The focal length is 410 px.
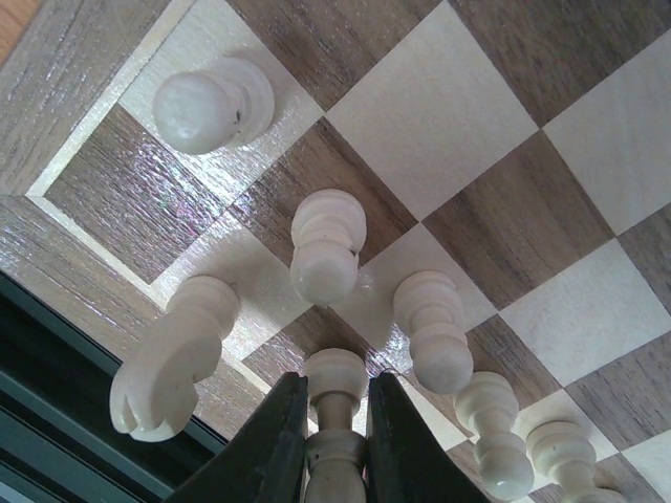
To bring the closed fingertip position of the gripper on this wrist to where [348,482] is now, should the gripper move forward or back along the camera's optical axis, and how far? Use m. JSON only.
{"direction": "back", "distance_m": 0.021}

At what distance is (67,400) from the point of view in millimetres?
162

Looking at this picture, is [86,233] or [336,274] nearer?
[336,274]

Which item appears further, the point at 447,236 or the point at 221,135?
the point at 447,236

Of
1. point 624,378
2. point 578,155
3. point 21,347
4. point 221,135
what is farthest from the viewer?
point 21,347

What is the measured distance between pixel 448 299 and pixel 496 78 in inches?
1.77

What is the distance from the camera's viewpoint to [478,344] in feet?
0.336

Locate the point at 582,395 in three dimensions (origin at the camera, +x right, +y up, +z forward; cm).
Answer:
(6.5, -3.8, 10.7)

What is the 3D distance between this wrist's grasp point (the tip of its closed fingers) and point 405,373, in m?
0.021

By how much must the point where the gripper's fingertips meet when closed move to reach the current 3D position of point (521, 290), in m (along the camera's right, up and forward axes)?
(0.042, 0.024, 0.000)

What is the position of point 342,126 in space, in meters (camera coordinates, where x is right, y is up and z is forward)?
(0.001, 0.025, 0.083)

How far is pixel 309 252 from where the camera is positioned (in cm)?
6.8

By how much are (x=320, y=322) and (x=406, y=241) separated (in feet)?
0.098

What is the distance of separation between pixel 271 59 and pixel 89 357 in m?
0.155

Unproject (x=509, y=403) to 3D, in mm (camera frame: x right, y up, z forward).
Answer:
(42, -37, 99)

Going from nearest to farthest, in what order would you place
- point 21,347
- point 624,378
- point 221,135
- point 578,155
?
point 221,135
point 578,155
point 624,378
point 21,347

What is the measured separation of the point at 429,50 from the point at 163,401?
3.11 inches

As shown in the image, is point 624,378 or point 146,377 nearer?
point 146,377

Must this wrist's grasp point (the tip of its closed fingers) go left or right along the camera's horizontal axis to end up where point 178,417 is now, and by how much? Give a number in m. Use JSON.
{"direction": "left", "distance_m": 0.029}

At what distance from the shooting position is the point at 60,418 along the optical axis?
0.160 meters

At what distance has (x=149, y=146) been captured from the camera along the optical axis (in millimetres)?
87

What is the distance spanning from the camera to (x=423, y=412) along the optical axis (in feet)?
0.371

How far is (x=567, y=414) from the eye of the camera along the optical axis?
0.110 metres

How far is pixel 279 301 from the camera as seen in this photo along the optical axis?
0.101m

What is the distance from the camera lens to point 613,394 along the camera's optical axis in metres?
0.106

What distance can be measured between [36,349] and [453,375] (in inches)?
6.76

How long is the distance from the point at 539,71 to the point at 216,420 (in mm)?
119
